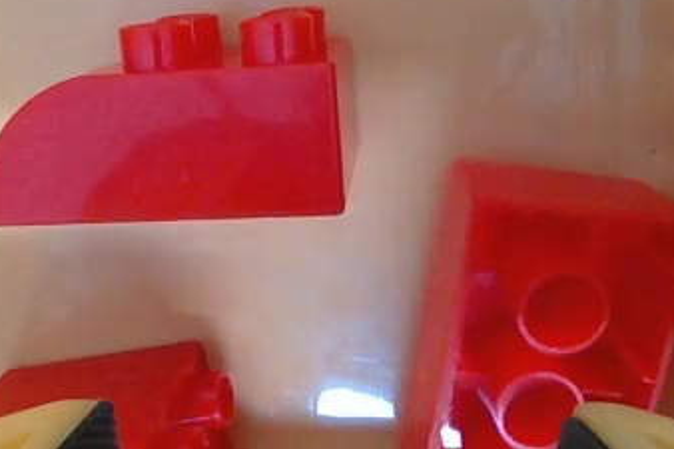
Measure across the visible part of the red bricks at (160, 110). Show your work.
Real span ≈ 2.6 cm
Opposite edges: (157, 21), (164, 220)
Span in the image = √((164 − 157)² + (220 − 21)²) = 199 px
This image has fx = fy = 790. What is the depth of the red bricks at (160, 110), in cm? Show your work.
Depth = focal length × real span / span in the image = 790 × 2.6 / 199 = 10.3 cm
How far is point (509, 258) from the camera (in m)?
0.11
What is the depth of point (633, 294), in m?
0.11
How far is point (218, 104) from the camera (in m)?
0.10
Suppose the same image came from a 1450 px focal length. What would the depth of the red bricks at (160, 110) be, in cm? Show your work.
Depth = focal length × real span / span in the image = 1450 × 2.6 / 199 = 18.9 cm
